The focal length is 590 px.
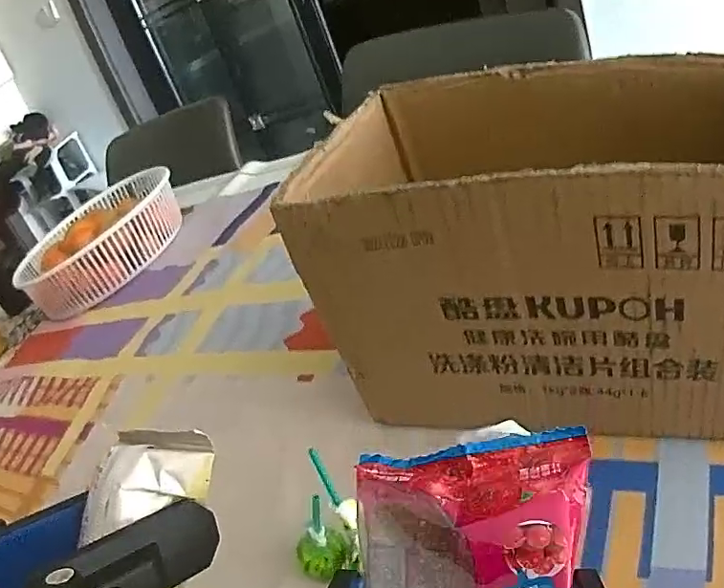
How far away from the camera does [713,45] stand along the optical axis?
3.596 feet

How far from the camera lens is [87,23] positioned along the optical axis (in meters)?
1.775

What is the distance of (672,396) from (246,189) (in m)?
0.661

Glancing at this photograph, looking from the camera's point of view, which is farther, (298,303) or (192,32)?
(192,32)

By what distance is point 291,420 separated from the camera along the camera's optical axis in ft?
1.226

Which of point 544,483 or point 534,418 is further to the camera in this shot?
point 534,418

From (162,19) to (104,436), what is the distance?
181.3 cm

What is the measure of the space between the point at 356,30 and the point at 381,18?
17.9 cm

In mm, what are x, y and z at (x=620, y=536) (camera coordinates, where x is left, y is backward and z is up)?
(-114, -227, -106)

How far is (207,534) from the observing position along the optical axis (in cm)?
13.3

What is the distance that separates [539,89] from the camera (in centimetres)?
31.4

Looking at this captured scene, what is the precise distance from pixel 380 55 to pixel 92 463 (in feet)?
2.222

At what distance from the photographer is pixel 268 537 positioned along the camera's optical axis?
0.303 m

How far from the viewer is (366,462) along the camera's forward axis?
126 mm

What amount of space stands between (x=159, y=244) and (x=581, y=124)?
55.9 cm

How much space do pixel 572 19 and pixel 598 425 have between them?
2.077 feet

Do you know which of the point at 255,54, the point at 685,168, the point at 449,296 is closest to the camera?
the point at 685,168

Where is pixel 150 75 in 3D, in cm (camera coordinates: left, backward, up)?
(78.0, -195.7, 82.1)

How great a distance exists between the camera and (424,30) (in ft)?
2.643

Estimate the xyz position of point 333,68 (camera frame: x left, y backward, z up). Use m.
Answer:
(0.106, -1.690, 0.683)

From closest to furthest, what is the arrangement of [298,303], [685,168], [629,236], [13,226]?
[685,168] < [629,236] < [298,303] < [13,226]

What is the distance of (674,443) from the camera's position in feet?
0.835

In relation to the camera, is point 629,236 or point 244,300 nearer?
point 629,236
